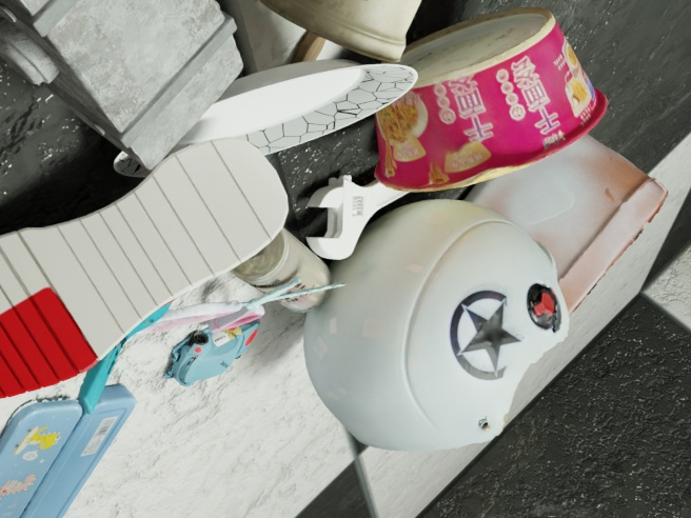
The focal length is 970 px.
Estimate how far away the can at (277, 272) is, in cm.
80.6
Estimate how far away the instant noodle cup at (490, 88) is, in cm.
71.6
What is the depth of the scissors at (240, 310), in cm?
75.5
